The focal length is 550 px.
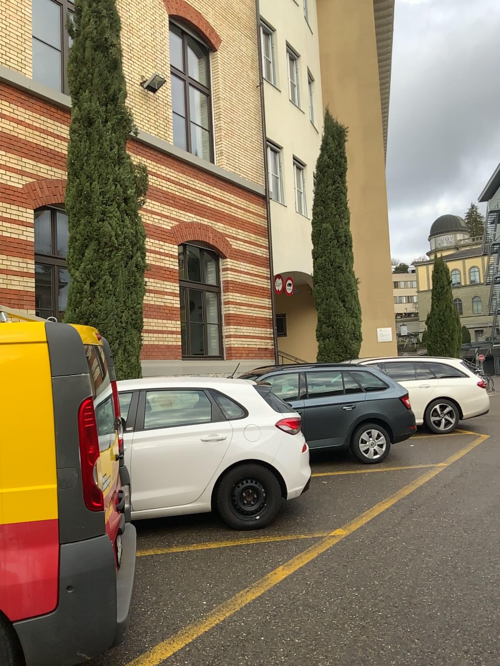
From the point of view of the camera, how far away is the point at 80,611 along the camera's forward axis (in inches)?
101

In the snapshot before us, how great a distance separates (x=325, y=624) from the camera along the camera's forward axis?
3.32 metres

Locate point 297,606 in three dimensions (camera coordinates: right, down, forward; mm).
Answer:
(308, 1801, 3557)

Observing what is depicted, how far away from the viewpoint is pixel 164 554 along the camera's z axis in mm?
4680

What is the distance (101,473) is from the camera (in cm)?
278

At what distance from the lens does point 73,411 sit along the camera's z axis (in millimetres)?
2635

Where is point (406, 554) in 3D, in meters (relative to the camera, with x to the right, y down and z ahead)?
(1.23, 1.78, 4.32)

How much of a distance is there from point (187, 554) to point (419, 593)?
75.3 inches

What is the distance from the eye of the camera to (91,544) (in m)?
2.60

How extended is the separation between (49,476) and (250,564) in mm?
2307

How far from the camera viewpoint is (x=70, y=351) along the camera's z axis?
2.66 m

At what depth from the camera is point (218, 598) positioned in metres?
3.69

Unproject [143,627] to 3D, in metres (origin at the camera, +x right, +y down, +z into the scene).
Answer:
(-0.63, 1.80, 3.30)

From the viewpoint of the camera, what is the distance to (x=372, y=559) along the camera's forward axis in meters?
4.26
